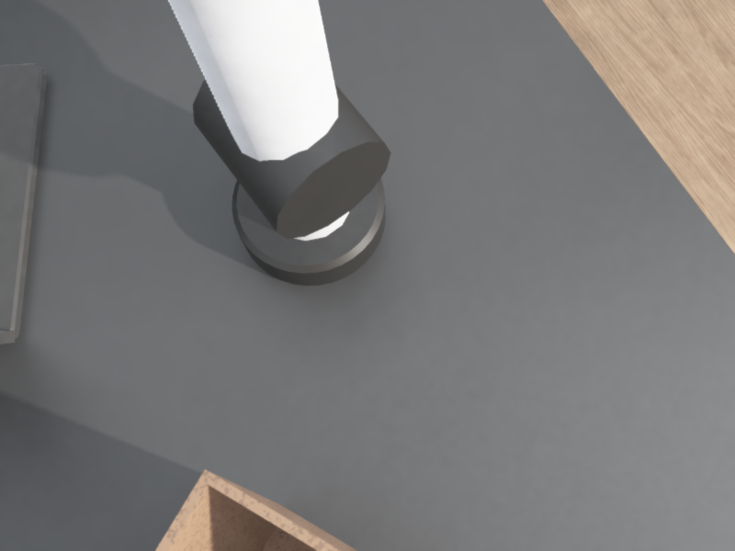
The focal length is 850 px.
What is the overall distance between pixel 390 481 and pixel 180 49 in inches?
14.37

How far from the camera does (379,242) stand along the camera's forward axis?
60.0 cm

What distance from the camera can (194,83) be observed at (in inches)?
25.52

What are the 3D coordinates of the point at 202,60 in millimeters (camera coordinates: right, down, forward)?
(-73, -95, 374)

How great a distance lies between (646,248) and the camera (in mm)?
590

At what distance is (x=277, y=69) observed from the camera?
14.61 inches

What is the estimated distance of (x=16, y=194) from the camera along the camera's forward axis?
61.1 cm

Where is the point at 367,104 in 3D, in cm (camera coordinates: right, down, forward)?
(0.0, -12.8, 63.6)

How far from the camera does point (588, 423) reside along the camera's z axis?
0.553 metres

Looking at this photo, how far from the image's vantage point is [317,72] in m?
0.400

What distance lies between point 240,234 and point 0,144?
0.667ft

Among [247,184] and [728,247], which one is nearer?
[247,184]

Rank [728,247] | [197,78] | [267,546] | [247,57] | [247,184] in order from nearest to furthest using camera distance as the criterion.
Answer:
[247,57]
[247,184]
[267,546]
[728,247]
[197,78]

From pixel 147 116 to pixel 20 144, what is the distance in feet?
0.307

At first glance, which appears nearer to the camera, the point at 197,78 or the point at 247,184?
the point at 247,184

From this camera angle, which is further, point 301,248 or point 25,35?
point 25,35

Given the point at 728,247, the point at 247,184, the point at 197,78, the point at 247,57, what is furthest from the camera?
the point at 197,78

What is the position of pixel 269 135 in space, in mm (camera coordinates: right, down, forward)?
(-49, -70, 425)

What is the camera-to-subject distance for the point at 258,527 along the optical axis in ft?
1.582

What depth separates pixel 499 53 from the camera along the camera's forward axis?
64.5cm

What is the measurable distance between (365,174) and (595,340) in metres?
0.203

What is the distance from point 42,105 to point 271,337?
256mm

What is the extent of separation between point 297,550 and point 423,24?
39.7 centimetres
